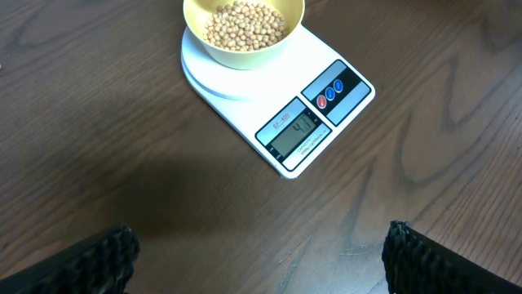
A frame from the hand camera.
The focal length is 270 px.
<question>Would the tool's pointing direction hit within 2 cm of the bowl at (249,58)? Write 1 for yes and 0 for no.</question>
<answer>0</answer>
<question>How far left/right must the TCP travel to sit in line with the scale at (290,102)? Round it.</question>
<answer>right: 3 cm</answer>
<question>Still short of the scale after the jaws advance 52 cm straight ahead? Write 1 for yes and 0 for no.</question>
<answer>0</answer>
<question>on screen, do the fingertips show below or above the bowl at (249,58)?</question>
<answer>below</answer>
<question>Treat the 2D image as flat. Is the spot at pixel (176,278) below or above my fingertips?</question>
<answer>below</answer>
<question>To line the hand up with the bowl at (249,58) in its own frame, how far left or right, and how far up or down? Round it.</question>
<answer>left: 1 cm; up: 4 cm</answer>
